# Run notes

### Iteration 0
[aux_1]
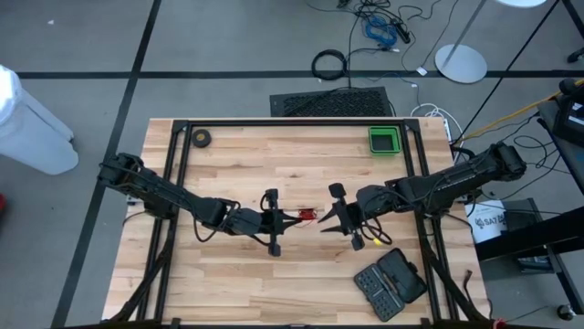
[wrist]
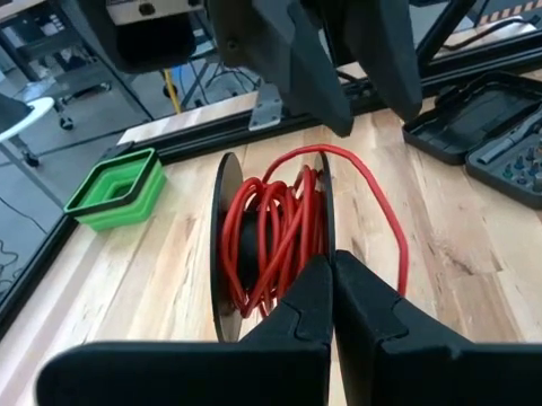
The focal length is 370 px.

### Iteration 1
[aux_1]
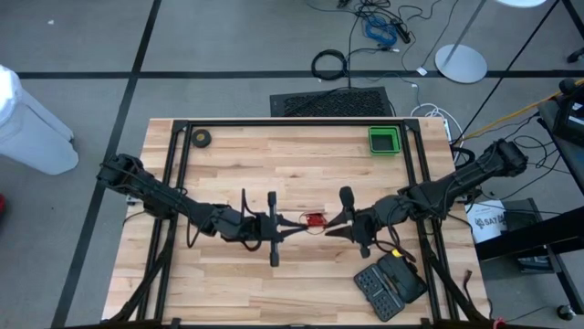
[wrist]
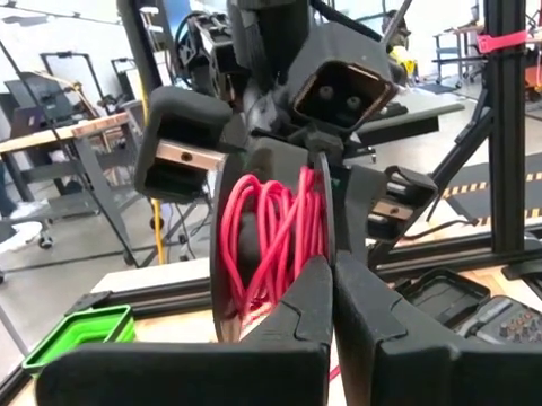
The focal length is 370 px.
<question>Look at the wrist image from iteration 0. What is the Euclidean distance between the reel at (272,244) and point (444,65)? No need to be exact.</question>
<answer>Approximately 0.51m.</answer>
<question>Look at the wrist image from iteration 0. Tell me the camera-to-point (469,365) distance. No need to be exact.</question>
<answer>Maybe 0.03m.</answer>
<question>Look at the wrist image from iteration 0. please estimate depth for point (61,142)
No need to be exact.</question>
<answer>It's about 3.19m away.</answer>
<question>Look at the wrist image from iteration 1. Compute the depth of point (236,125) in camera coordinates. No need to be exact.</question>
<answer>Roughly 0.22m.</answer>
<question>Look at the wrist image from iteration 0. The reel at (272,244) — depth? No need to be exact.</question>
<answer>It's about 0.12m away.</answer>
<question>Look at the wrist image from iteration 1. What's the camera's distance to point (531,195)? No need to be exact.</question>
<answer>Its depth is about 2.10m.</answer>
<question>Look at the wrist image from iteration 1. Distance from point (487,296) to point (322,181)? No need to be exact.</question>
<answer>Looks like 0.45m.</answer>
